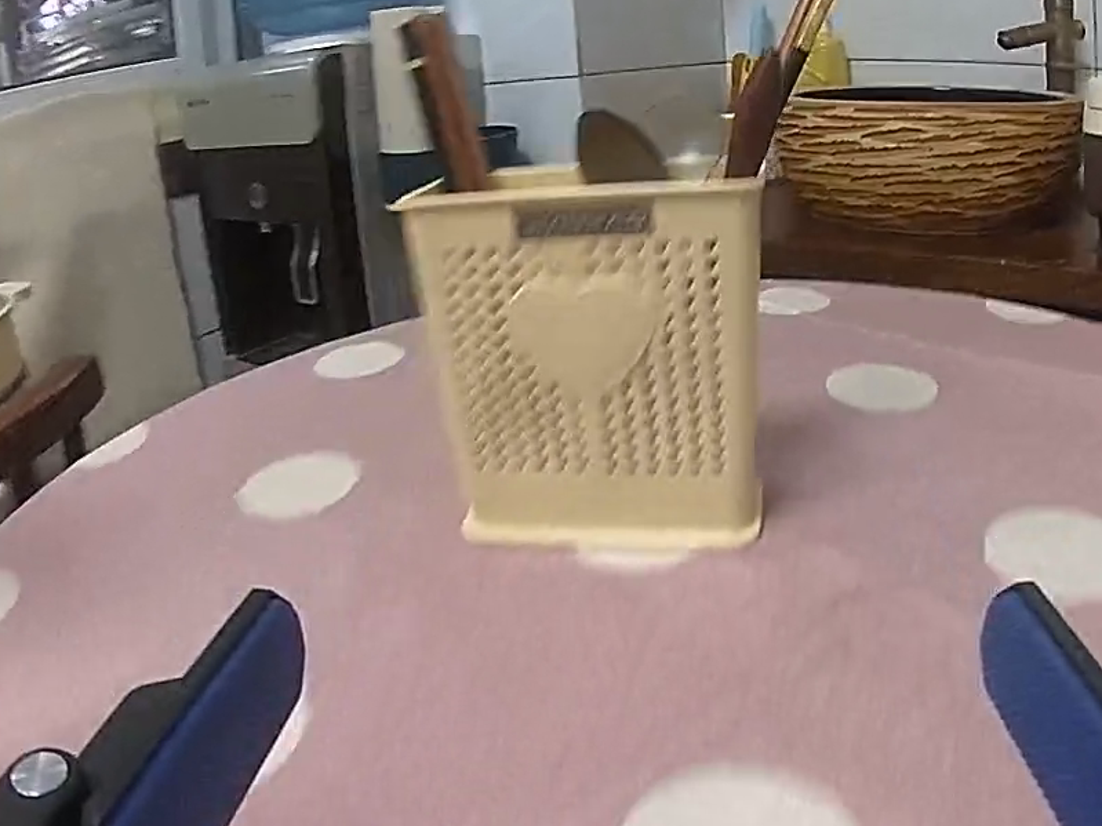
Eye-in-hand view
<question>What's the depth of the woven basket at [916, 160] in this frame? A rough figure will do.</question>
<answer>Estimated at 80 centimeters.</answer>
<question>Planning a pinch grasp: is the cream perforated plastic utensil holder narrower than the 7 centimeters finger gap?</question>
<answer>No.</answer>
<question>Could you estimate how far the cream perforated plastic utensil holder is from the camera? A rough figure will do.</question>
<answer>Looks like 32 centimeters.</answer>
